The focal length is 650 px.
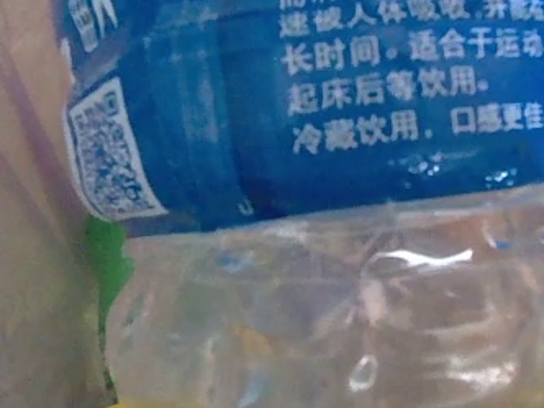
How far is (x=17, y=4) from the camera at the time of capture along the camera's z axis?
0.241m

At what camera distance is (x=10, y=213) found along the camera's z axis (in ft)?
0.949

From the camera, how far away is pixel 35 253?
0.315 meters

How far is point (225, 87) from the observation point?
0.067 meters

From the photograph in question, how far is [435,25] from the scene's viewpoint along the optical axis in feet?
0.210

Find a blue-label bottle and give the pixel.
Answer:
(366, 320)

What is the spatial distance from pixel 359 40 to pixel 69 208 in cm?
29.4

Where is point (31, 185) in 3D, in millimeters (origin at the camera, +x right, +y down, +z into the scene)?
(-104, -8, 300)

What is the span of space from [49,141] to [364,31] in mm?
259

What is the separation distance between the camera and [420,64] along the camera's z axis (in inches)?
2.52

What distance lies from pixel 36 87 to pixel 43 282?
0.325ft

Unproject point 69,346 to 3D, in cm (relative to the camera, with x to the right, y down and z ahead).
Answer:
(-10.2, 7.2, 34.7)

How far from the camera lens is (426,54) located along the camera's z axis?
6.4cm

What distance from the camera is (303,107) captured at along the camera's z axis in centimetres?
6.5
